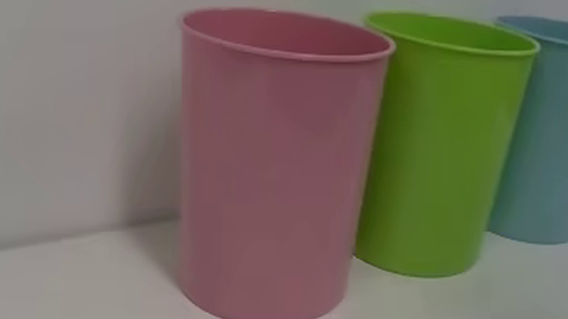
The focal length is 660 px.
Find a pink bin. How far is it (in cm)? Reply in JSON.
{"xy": [276, 135], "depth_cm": 43.7}
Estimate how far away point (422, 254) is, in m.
0.60
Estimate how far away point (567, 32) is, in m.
0.74
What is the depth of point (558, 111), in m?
0.63
